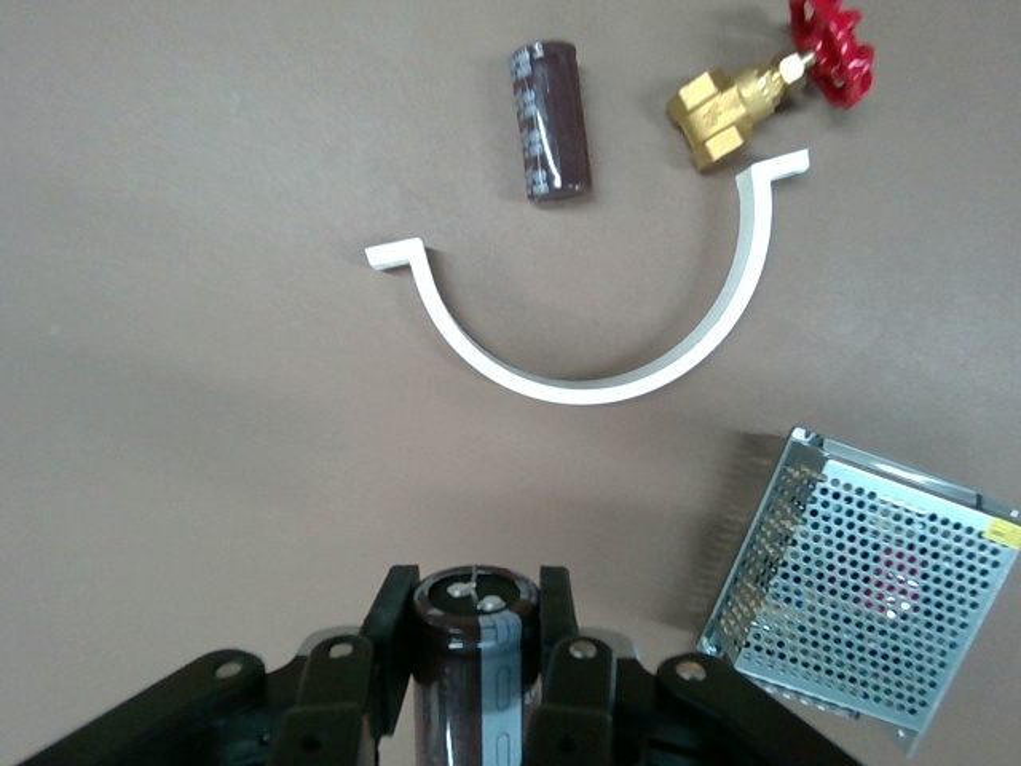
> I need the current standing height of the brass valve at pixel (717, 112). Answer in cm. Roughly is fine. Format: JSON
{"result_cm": 3}
